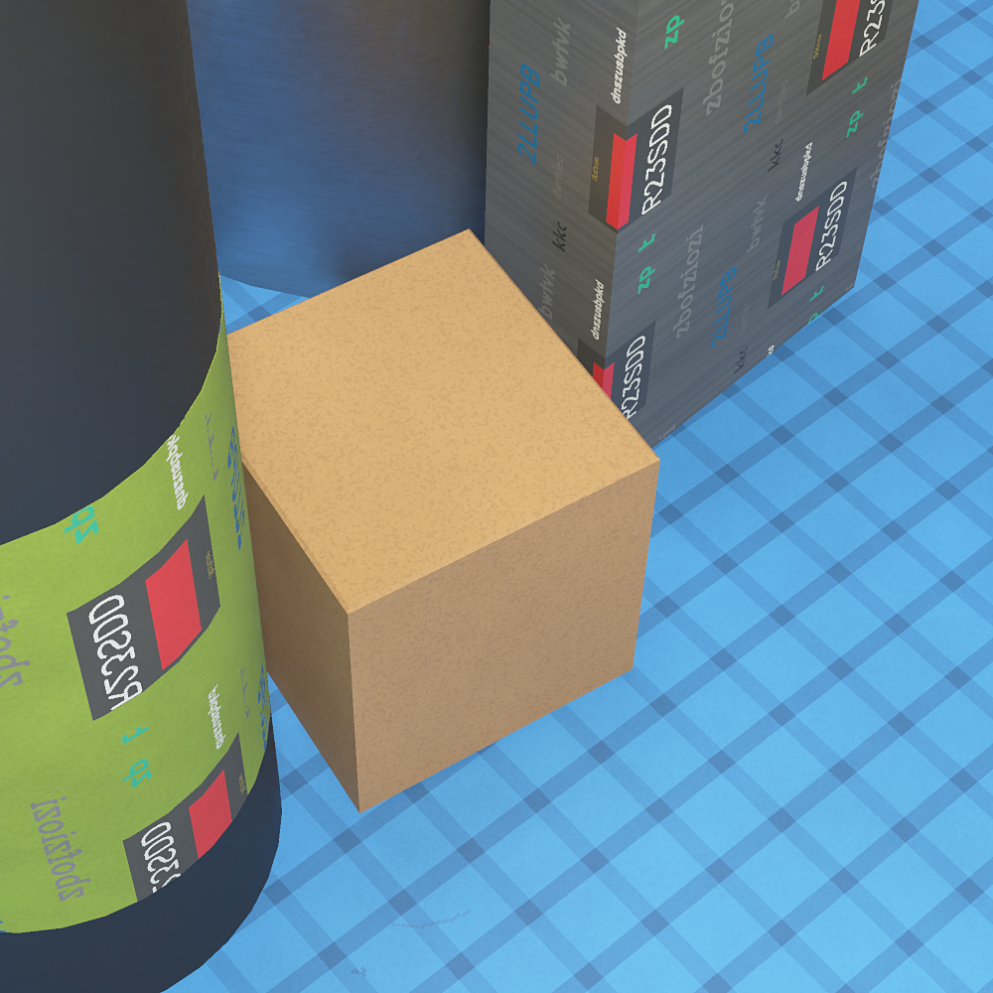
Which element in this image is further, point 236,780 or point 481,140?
point 481,140

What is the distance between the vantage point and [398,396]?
16.50 inches

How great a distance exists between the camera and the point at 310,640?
424mm

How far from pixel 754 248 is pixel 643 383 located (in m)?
0.04

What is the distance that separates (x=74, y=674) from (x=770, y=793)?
176 mm

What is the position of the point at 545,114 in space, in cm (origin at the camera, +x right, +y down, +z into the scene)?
(0.9, -7.4, 42.4)

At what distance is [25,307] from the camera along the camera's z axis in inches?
10.59

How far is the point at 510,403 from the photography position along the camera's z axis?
41.9cm

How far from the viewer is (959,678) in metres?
0.47

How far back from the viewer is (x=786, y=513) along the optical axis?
0.50 metres

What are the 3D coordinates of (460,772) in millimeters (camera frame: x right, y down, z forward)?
(-8, 57, 457)

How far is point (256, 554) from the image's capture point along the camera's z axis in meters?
0.43

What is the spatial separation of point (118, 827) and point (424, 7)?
18.6 centimetres

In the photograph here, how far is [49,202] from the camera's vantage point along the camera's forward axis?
0.851 ft

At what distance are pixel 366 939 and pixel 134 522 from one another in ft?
0.48

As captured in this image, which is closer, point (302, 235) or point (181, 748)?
point (181, 748)

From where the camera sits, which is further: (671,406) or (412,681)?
(671,406)
